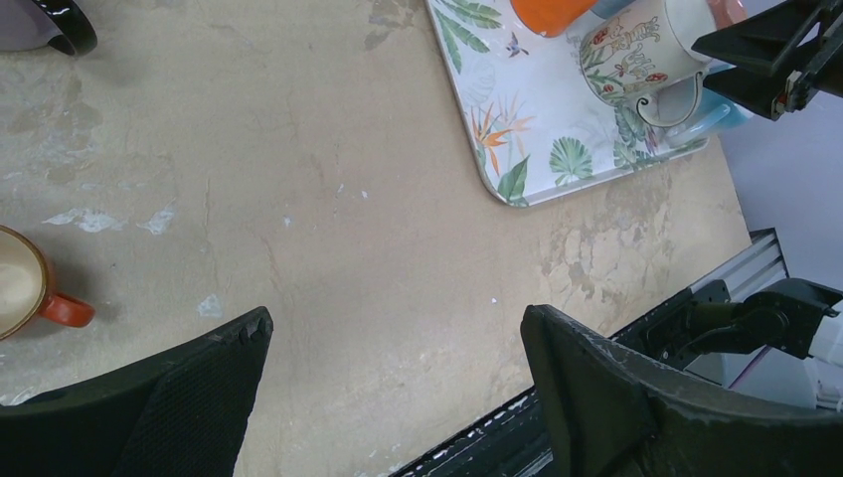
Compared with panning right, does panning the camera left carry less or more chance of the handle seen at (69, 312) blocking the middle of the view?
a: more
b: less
a
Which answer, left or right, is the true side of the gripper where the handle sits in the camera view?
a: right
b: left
b
